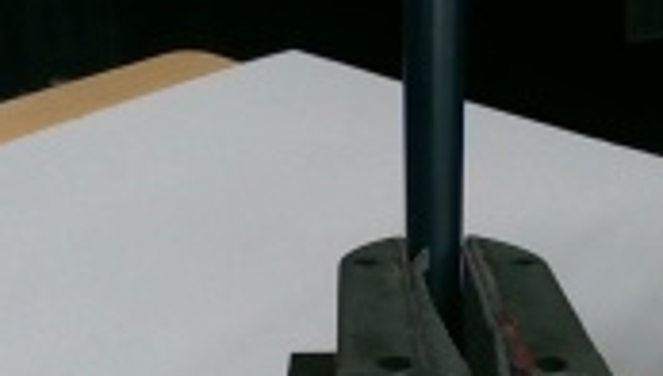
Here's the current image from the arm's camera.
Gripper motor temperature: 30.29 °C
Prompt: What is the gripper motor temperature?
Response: 30.29 °C

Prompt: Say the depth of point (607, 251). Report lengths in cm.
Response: ~38.4 centimetres

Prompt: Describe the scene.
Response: A dark grey gripper at the bottom of the view has a dark bluish rod standing upright between its jaws. Behind it is a large white flat surface, with a tan, wood-coloured edge showing at the upper left. The background is very dark.

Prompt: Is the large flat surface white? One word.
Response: Yes

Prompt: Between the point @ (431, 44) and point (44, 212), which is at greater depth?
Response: point (44, 212)

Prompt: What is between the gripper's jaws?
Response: A dark, straight rod is between the gripper's jaws.

